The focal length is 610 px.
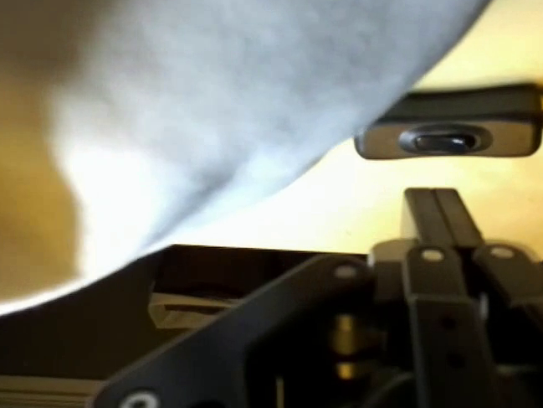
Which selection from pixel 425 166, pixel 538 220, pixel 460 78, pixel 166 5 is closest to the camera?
pixel 166 5

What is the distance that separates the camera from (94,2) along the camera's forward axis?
7.4 cm

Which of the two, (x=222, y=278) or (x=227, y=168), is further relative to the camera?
(x=222, y=278)

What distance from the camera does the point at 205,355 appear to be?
0.325ft

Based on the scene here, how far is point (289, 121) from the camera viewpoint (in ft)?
0.309

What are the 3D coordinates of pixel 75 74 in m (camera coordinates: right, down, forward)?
(-0.025, -0.017, 0.079)

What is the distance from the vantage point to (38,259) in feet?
0.335

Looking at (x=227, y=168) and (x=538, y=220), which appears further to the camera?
(x=538, y=220)

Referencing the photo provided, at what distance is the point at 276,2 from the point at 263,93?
0.014 meters

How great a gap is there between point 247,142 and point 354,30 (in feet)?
0.078

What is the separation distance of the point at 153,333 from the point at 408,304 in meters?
2.286

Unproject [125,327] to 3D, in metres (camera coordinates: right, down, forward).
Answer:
(-0.523, 0.443, 2.288)

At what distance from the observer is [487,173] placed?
0.243m

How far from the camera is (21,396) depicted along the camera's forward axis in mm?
2181

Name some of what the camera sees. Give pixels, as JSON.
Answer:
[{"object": "dark inline cord switch", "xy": [448, 136]}]

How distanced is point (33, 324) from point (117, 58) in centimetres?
235.4

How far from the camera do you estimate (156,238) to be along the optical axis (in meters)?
0.114

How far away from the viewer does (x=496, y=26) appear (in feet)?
0.547
